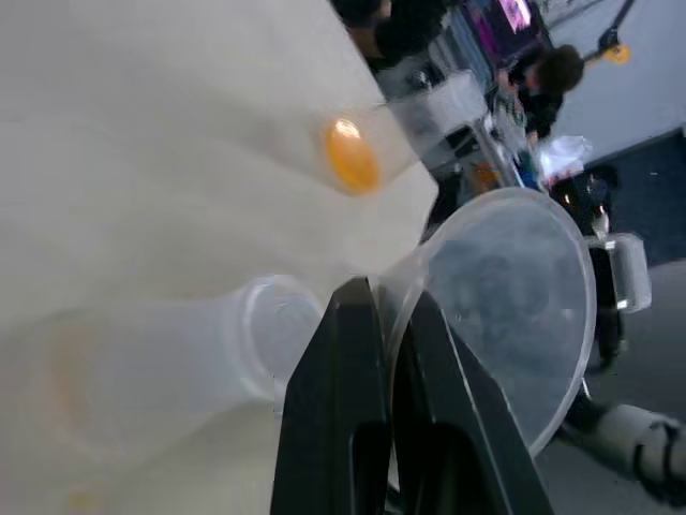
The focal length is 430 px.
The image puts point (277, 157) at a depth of 0.38 m.
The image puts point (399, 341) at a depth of 0.07 m.
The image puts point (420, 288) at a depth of 0.08 m.
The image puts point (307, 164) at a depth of 0.41 m.
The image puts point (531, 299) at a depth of 0.14 m.
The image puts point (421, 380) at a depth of 0.06 m.
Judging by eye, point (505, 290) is 0.14 m from the camera.
